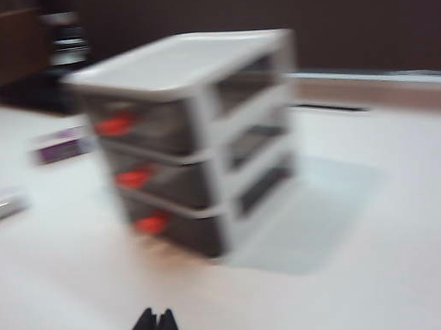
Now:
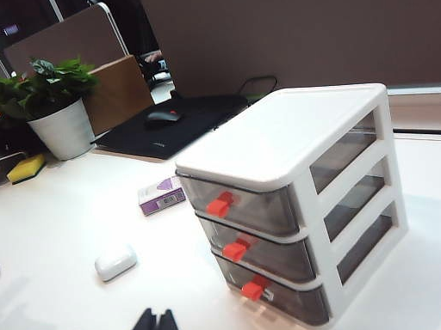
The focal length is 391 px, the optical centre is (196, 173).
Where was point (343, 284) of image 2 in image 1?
[240, 218]
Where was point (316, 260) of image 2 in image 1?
[215, 186]
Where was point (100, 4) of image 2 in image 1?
out of view
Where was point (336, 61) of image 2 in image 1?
hidden
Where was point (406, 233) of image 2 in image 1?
[302, 184]
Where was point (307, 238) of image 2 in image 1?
[207, 161]
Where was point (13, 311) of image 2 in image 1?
out of view
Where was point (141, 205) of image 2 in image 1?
[38, 151]
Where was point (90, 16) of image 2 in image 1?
out of view
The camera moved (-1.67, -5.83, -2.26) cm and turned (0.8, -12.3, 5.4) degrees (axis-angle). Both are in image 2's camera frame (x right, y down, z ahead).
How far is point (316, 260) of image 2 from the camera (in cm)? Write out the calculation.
Same point in image 1: (215, 186)
Lens distortion: small
Corrected for the turn = (215, 186) rotated by (-0.8, 12.3, -5.4) degrees = (303, 186)
Shift in y = 186 − 260 = -74 px
Pixels from centre = 186 − 173 = 13 px
Depth = (focal length × move down − pixels from centre × move ahead) / shift = (391 × (-5.83) − 13 × (-2.26)) / (-74) = (-2279.53 − (-29.38)) / (-74) = -2250.15 / (-74) = 30.4 cm
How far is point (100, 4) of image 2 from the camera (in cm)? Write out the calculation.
Same point in image 1: out of view, so can't triangulate
Estimated depth ≈ 119.0 cm
